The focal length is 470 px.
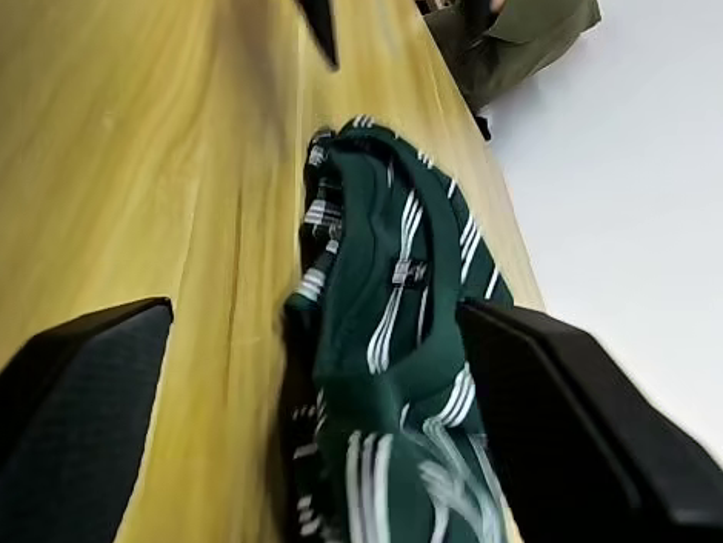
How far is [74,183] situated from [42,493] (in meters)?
0.110

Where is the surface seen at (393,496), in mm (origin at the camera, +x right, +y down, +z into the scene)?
(9, 67, 143)

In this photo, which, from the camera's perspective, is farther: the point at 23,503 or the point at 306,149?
the point at 306,149

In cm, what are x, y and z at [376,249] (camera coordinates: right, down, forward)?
(0.7, -1.0, 22.4)

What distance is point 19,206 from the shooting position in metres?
0.120

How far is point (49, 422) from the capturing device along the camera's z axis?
0.057 meters

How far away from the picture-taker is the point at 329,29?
0.222 meters

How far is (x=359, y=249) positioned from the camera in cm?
22.0

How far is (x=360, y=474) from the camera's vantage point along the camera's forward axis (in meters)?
0.145

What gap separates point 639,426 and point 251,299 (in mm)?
156

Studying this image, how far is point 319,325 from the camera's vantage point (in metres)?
0.203

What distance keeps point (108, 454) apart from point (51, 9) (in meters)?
0.154

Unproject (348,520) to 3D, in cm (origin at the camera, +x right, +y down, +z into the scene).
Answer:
(-0.4, 7.5, 14.2)

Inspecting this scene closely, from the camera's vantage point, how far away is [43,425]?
56 mm

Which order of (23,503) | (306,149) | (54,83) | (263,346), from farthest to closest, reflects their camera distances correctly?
(306,149)
(263,346)
(54,83)
(23,503)

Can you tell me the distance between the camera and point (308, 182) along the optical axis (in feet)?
0.876

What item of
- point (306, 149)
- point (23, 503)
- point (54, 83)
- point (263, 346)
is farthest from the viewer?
point (306, 149)

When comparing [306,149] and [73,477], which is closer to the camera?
[73,477]

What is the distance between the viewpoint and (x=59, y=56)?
5.71 inches

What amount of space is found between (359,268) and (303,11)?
125 millimetres

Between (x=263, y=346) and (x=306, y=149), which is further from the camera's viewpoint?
(x=306, y=149)

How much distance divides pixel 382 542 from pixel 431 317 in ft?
0.305

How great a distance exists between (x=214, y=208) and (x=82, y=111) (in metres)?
0.060
